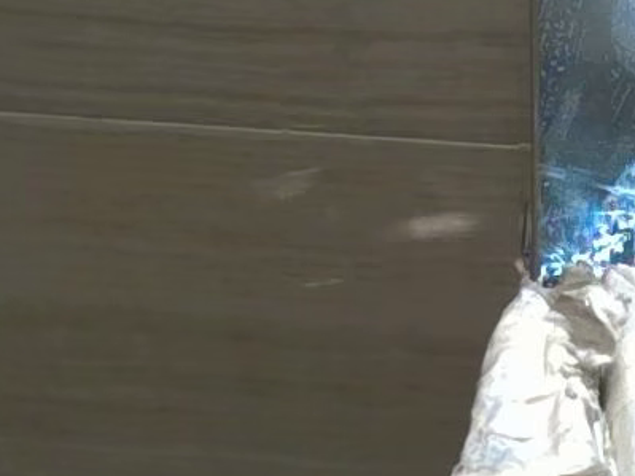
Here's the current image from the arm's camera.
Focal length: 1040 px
The estimated depth of pixel (x=476, y=207) from the camera is 43 cm.
The z-distance from the camera to pixel (x=446, y=249) is 45 cm.
The actual distance between pixel (x=19, y=459) and pixel (x=194, y=107) is close to 22 cm.
Seen from the camera, pixel (x=214, y=298) lies at a depth of 47 cm.
Measured from the camera, the closer of pixel (x=19, y=459) and pixel (x=194, y=107) is pixel (x=194, y=107).
